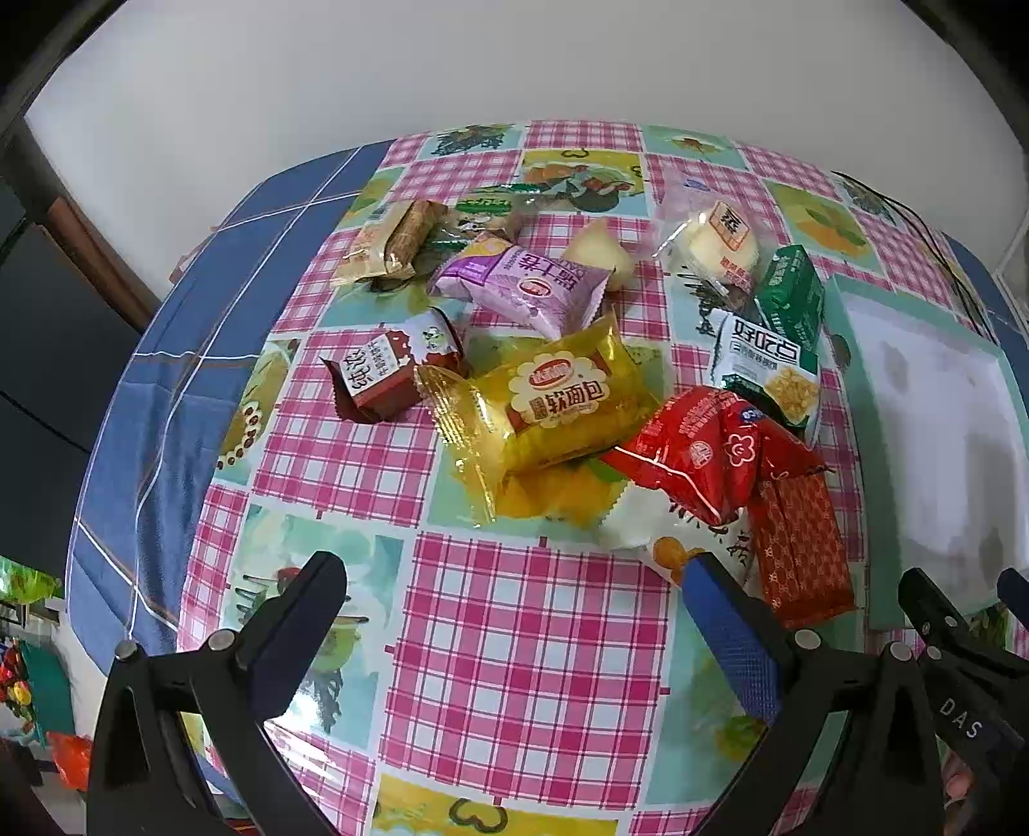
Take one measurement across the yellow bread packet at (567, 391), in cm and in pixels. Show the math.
True size ~ 8.9 cm
Edge pixels: (447, 447), (633, 362)
Size in the image = sqrt((633 - 447)**2 + (447 - 362)**2) = 205 px
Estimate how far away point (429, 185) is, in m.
0.317
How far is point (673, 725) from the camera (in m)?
0.130
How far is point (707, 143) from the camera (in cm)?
30.5
